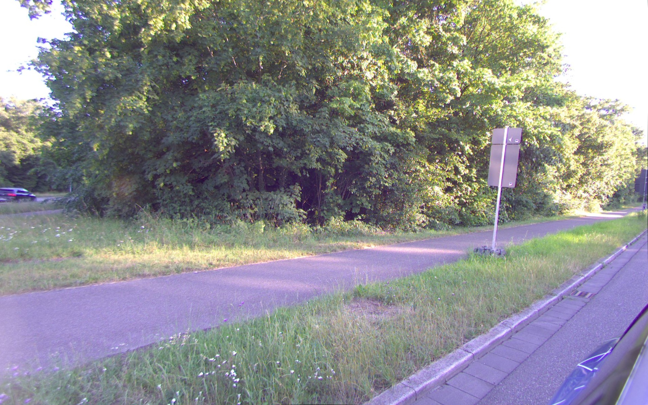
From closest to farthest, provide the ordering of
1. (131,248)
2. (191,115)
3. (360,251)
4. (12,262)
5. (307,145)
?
(12,262) → (131,248) → (360,251) → (191,115) → (307,145)

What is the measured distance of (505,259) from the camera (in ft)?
23.0

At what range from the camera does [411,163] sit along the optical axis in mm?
12665

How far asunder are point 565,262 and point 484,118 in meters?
7.83

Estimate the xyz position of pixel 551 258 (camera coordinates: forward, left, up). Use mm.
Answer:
(6684, -4632, -1139)

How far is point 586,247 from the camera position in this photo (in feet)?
30.3

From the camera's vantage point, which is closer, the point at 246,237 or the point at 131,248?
the point at 131,248

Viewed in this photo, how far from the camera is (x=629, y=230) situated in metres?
13.8

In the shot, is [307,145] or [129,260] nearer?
[129,260]

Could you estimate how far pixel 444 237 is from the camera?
36.1ft

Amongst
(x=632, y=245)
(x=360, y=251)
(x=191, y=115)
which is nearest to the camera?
(x=360, y=251)

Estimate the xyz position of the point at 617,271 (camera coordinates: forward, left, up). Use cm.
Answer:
(720, -640, -151)

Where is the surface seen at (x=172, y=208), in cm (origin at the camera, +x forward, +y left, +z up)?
(1048, 461, -29)

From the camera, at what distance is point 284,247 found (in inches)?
310

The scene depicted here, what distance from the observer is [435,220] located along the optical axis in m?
13.5

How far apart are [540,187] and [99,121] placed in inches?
904

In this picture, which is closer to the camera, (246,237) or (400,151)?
(246,237)

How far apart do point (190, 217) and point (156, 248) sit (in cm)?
329

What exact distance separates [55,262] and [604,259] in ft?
38.0

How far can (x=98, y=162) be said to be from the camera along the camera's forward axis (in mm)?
9964

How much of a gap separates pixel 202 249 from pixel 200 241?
1.42 feet

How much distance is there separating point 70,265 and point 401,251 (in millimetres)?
6761

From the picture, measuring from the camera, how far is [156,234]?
8.43 metres
